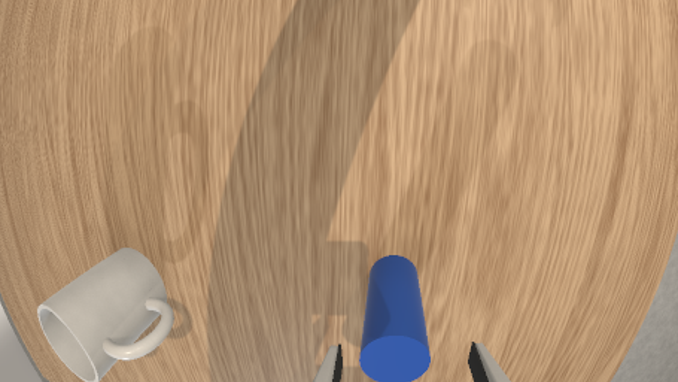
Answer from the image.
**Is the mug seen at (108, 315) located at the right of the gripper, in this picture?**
No.

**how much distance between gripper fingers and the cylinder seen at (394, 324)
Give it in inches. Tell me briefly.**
Looks like 0.8 inches.

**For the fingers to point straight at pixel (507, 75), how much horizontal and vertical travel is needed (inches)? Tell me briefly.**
I'd say 2.5 inches right and 4.5 inches up.

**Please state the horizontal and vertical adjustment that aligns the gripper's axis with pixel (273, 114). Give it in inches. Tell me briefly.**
2.9 inches left and 3.5 inches up, roughly.

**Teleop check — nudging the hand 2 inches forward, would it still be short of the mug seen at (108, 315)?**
No.

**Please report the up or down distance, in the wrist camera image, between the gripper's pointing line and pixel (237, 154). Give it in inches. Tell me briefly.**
Approximately 2.6 inches up.

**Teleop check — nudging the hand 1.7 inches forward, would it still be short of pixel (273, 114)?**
Yes.

